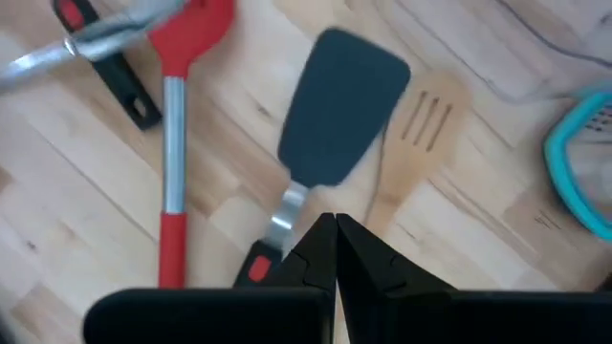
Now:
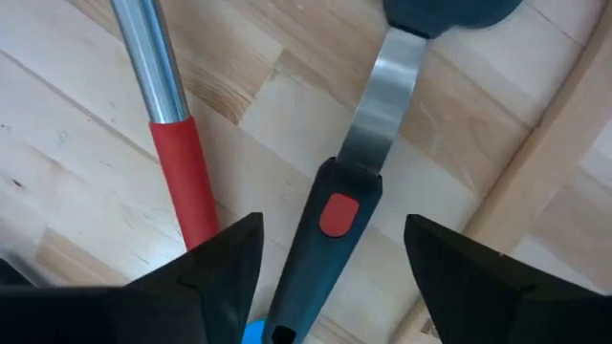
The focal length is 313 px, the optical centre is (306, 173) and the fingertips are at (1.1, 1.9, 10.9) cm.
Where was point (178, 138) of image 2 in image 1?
[175, 222]
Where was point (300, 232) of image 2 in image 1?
[238, 280]
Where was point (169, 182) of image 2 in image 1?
[162, 249]
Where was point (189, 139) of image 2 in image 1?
[181, 224]
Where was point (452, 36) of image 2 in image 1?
[319, 188]
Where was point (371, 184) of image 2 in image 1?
[277, 252]
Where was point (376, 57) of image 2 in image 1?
[285, 192]
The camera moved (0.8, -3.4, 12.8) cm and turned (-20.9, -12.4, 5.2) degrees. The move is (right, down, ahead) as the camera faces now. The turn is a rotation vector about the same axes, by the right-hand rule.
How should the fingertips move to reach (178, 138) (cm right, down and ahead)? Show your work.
Same point in image 1: (175, 222)
Lens distortion: small
Without the rotation = (175, 222) rotated by (20.9, 12.4, -5.2) degrees = (249, 115)
Shift in x = 249 − 178 = 71 px
Pixels from centre = 249 − 306 = -57 px
Depth = (focal length × move right − pixels from centre × move ahead) ÷ shift = (313 × 0.8 − (-57) × 12.8) ÷ 71 = (250.4 − (-729.6)) ÷ 71 = 980 ÷ 71 = 13.8 cm
Right of the camera = (x − centre x) × depth ÷ focal length = (178 − 306) × 13.8 ÷ 313 = -5.6 cm
Down from the camera = (y − centre y) × depth ÷ focal length = (138 − 173) × 13.8 ÷ 313 = -1.5 cm
From the fingertips = (right, down, depth) − fingertips = (-5.6, -1.5, 13.8) − (1.1, 1.9, 10.9) = (-6.7, -3.4, 2.9) cm
Between the fingers? no
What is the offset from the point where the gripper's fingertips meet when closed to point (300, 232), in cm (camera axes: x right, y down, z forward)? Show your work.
Same point in image 1: (238, 280)
Lens distortion: small
Without the rotation = (238, 280) rotated by (20.9, 12.4, -5.2) degrees = (313, 163)
Shift in y = 163 − 232 = -69 px
Pixels from centre = 163 − 173 = -10 px
Depth = (focal length × move down − pixels from centre × move ahead) ÷ shift = (313 × (-3.4) − (-10) × 12.8) ÷ (-69) = (-1064.2 − (-128)) ÷ (-69) = -936.2 ÷ (-69) = 13.6 cm
Right of the camera = (x − centre x) × depth ÷ focal length = (300 − 306) × 13.6 ÷ 313 = -0.3 cm
Down from the camera = (y − centre y) × depth ÷ focal length = (232 − 173) × 13.6 ÷ 313 = 2.6 cm
From the fingertips = (right, down, depth) − fingertips = (-0.3, 2.6, 13.6) − (1.1, 1.9, 10.9) = (-1.4, 0.7, 2.7) cm
Between the fingers? no
